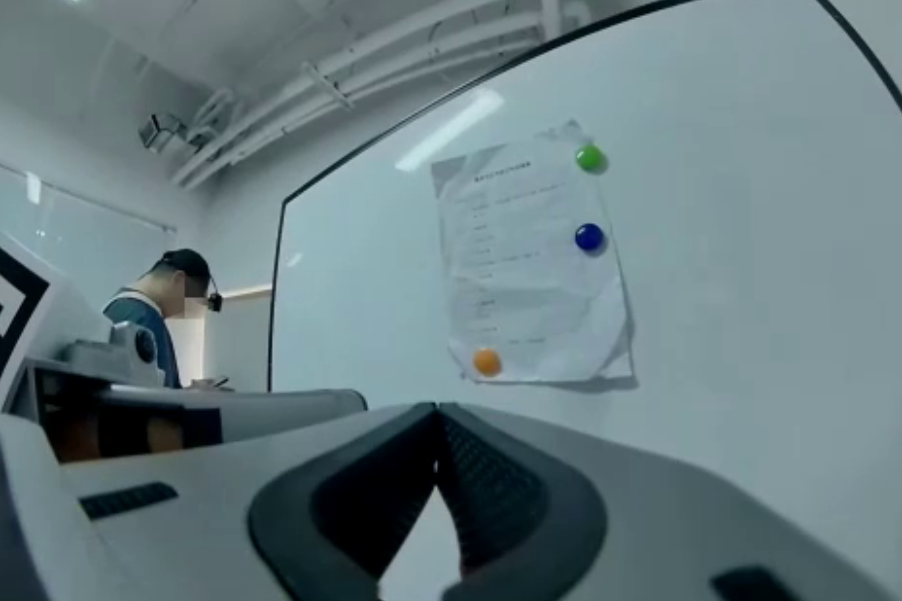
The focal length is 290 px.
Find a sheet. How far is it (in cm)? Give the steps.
Pixel: (529, 267)
Endpoints: (441, 266), (619, 246)
Span in pixels = √((619 - 441)² + (266 - 246)²) = 179 px
Real span ≈ 21.4 cm
Depth = focal length × real span / span in pixels = 290 × 21.4 / 179 = 34.7 cm
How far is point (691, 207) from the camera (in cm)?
23.2
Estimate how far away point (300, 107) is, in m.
1.786
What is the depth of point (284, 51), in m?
2.038
